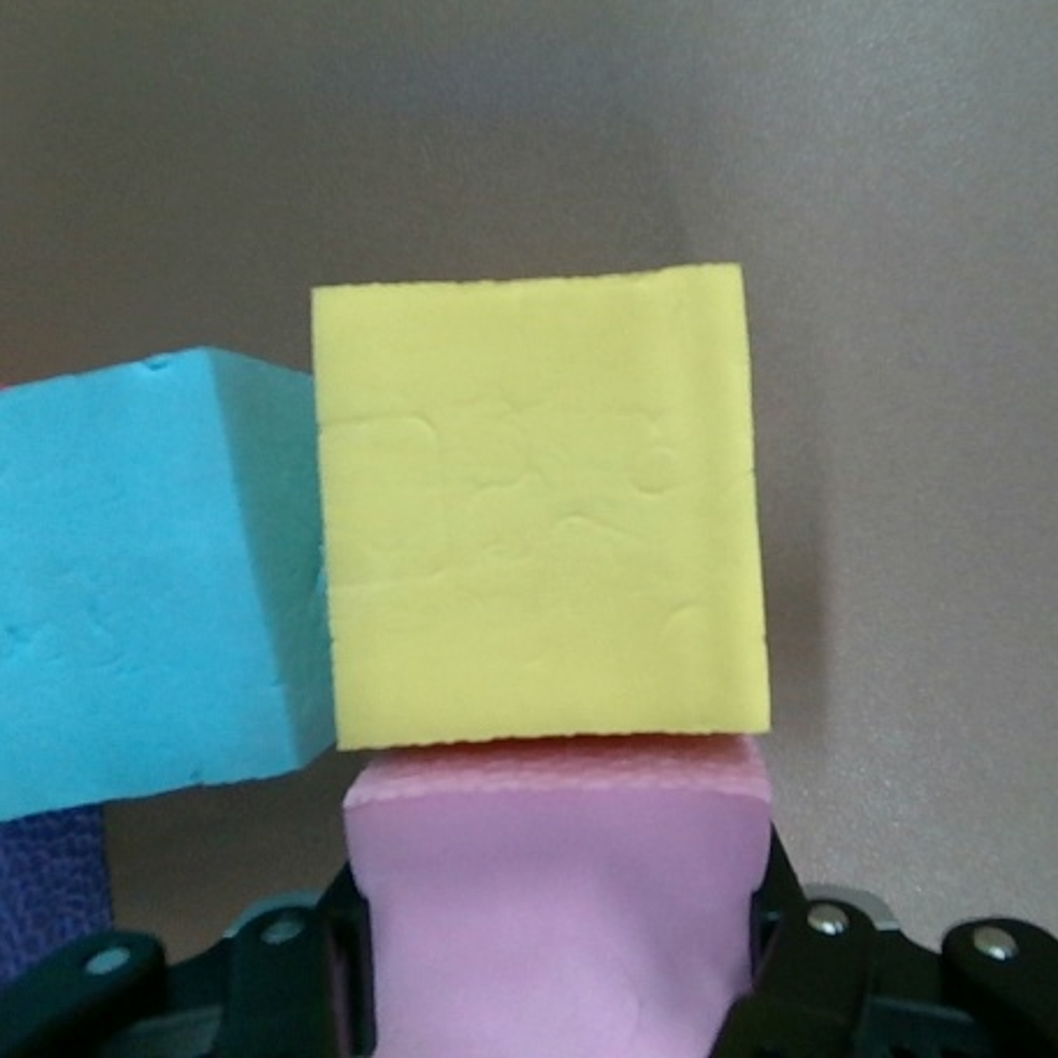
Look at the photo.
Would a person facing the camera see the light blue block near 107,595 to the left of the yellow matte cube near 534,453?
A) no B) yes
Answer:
A)
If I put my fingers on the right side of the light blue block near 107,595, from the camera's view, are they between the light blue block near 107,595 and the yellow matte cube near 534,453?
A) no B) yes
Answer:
B)
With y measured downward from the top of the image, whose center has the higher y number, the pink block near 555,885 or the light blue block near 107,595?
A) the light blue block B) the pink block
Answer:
B)
